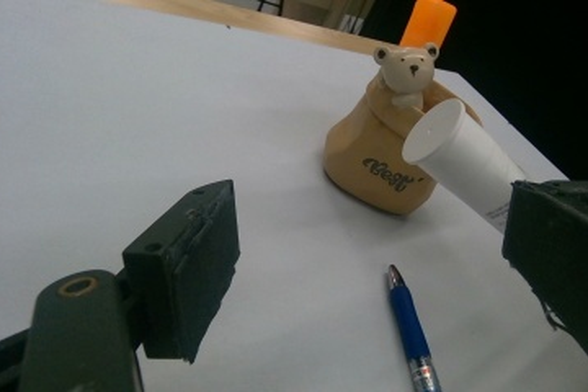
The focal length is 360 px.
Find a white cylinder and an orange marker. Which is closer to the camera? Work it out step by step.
White cylinder: pixel (448, 147), depth ≈ 11.2 cm
Orange marker: pixel (425, 33), depth ≈ 21.5 cm
Compare the depths: 11.2 < 21.5
Closer: white cylinder
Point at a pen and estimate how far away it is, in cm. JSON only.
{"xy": [417, 353], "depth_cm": 17.6}
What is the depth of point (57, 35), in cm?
23.1
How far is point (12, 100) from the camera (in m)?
0.18
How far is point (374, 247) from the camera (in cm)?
22.6
